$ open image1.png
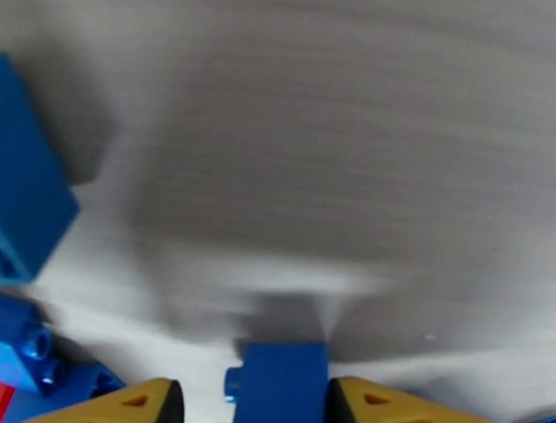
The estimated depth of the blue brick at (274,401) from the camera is 0.083 meters.
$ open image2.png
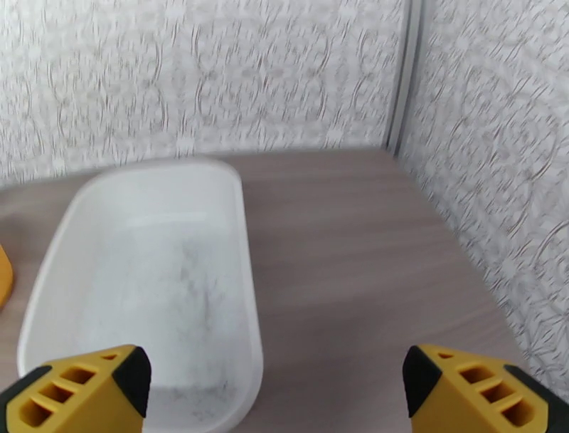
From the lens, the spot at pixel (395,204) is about 0.348 meters away.
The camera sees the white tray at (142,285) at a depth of 0.239 meters.
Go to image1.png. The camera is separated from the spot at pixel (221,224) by 0.074 meters.
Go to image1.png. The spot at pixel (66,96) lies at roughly 0.061 meters from the camera.
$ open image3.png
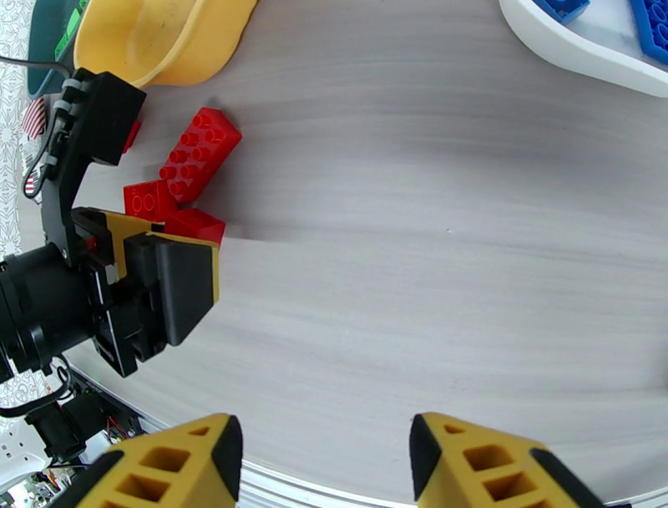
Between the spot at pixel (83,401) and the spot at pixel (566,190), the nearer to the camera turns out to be the spot at pixel (566,190).
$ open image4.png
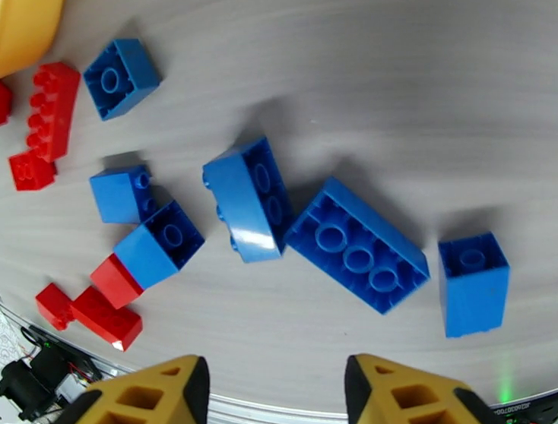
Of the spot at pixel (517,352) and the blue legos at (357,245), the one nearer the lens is the blue legos at (357,245).
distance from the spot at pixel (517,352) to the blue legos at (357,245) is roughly 0.163 meters
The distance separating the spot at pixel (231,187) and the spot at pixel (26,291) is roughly 0.428 meters.
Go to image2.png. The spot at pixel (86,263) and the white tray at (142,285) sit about 0.059 meters from each other.
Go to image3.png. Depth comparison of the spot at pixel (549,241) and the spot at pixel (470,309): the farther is the spot at pixel (470,309).
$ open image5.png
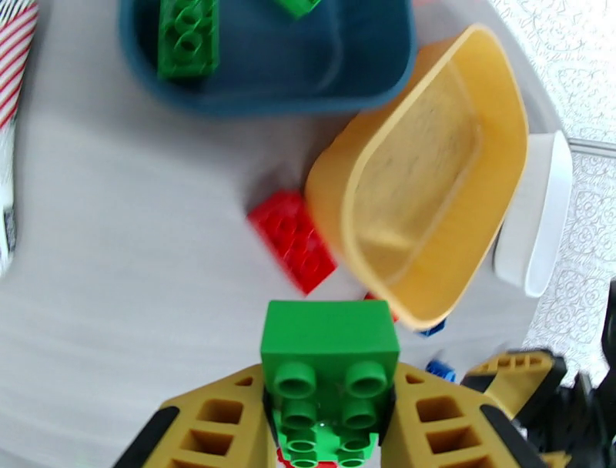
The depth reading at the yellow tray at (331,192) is 0.176 meters.
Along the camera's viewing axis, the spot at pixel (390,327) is 0.072 meters out.
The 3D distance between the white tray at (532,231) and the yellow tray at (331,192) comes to 0.321 meters.
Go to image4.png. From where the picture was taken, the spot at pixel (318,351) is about 0.201 meters away.
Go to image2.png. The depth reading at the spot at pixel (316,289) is 0.252 meters.
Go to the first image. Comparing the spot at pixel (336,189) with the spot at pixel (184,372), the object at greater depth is the spot at pixel (184,372).
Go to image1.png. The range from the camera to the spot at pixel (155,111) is 0.061 meters.
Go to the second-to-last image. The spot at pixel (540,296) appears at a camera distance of 0.137 meters.
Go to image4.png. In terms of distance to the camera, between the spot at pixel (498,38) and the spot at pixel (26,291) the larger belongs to the spot at pixel (26,291).
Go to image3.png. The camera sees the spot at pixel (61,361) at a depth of 0.433 meters.
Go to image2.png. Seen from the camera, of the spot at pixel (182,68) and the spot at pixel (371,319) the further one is the spot at pixel (182,68).
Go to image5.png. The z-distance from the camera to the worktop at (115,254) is 0.161 meters.
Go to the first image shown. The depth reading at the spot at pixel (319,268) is 0.079 meters.
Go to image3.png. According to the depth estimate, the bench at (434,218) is 0.192 meters from the camera.
